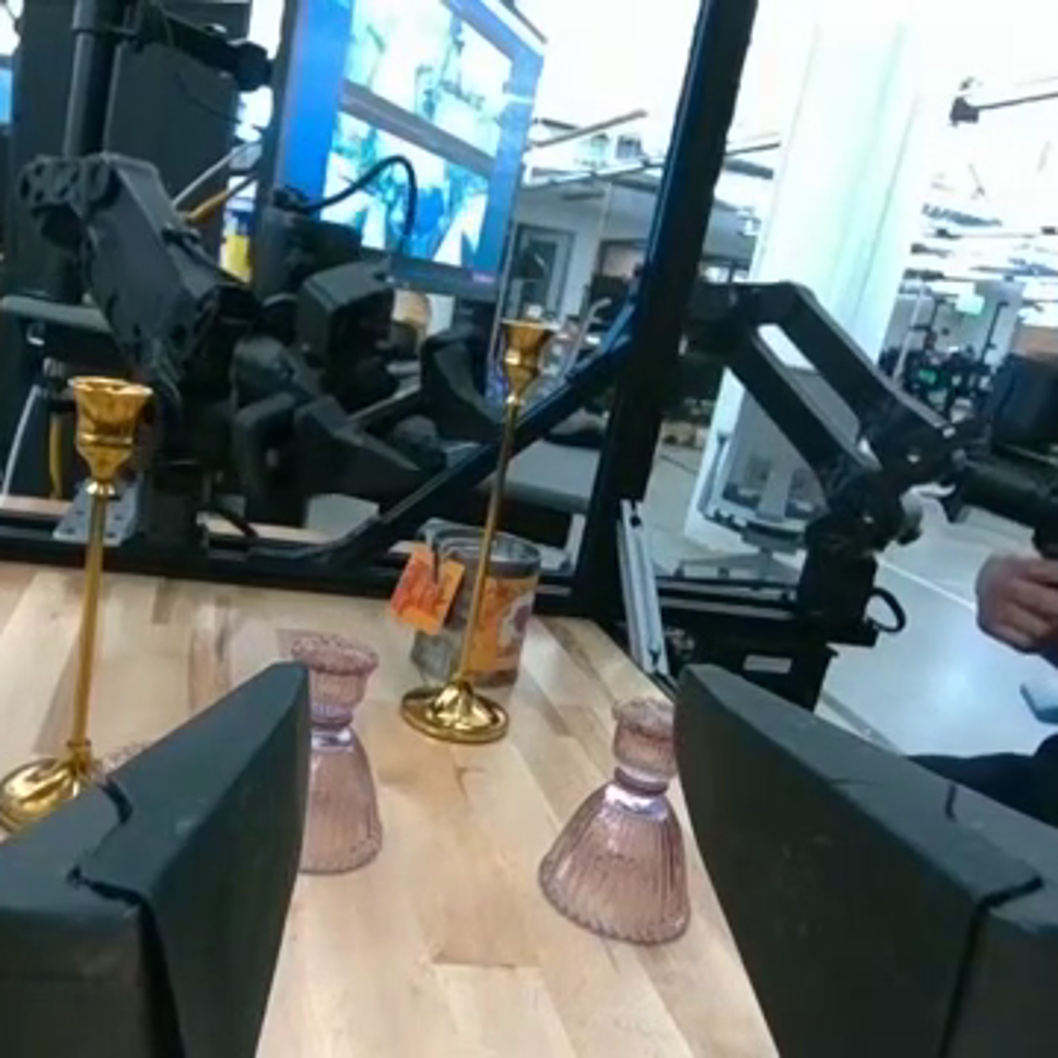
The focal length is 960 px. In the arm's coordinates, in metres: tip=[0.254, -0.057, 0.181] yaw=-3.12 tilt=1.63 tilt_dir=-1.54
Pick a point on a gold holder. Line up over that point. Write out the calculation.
Gold holder: at (33, 789)
Spot straight below the gripper: below the picture
Offset right in the picture ~ -0.128 m
Offset up in the picture ~ 0.223 m
Picture right, in the arm's axes = (cos(yaw), sin(yaw)) = (cos(-3.12), sin(-3.12)) = (-1.000, -0.022)
Picture up, in the arm's axes = (-sin(yaw), cos(yaw)) = (0.022, -1.000)
Move = offset right * picture right + offset up * picture up = -0.128 * (-1.000, -0.022) + 0.223 * (0.022, -1.000) = (0.133, -0.220) m
New position = tip + move = (0.254, -0.057) + (0.133, -0.220) = (0.387, -0.277) m
Length of the move = sqrt(0.133**2 + (-0.220)**2) = 0.257 m
Already lined up (within 0.02 m)? 0.257 >= 0.02, so no
